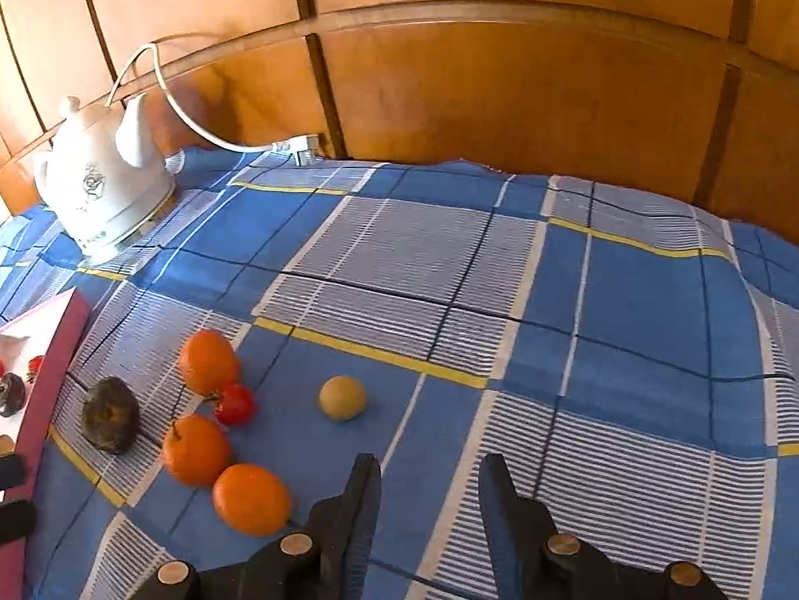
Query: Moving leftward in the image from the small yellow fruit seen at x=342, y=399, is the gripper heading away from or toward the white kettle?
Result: toward
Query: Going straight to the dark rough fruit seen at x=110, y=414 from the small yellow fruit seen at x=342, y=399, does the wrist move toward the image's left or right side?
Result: left
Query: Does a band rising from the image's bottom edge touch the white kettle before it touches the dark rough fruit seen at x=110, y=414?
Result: no
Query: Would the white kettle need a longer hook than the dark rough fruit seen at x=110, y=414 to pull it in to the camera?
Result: yes
